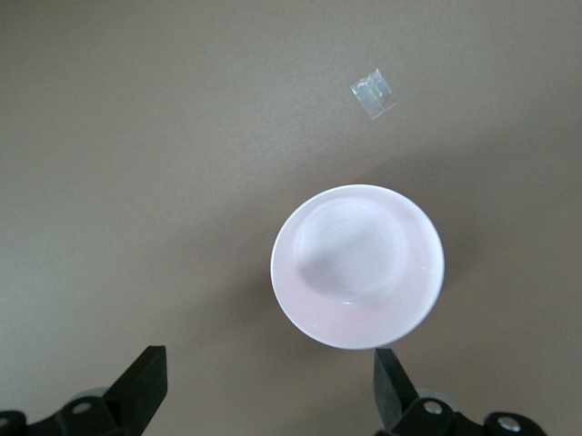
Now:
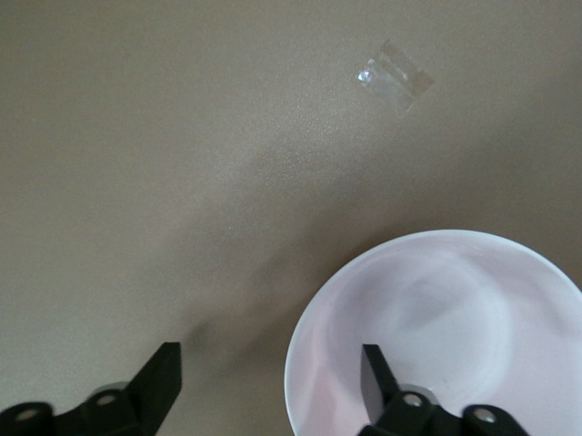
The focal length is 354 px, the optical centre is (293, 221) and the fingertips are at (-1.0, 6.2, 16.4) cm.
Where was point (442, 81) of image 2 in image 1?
[402, 101]
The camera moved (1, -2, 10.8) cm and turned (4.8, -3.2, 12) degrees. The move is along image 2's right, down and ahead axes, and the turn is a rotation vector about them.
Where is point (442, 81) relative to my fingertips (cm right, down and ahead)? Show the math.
Same point in image 1: (402, 101)
Lens distortion: small
Corrected for the turn = (402, 101) rotated by (-4.8, 3.2, -12) degrees = (396, 110)
Shift in x = 396 - 442 = -46 px
Pixels from centre = 396 - 293 = 103 px
Depth = (focal length * move right - pixels from centre * move ahead) / shift = (354 * 1 - 103 * 10.8) / (-46) = (354 - 1112.4) / (-46) = -758.4 / (-46) = 16.5 cm
Right of the camera: about 7.0 cm
Down from the camera: about -6.6 cm
Offset = (right, down, depth) - fingertips = (7.0, -6.6, 16.5) - (-1.0, 6.2, 16.4) = (8.0, -12.8, 0.1) cm
Is that point where the fingertips would close? no
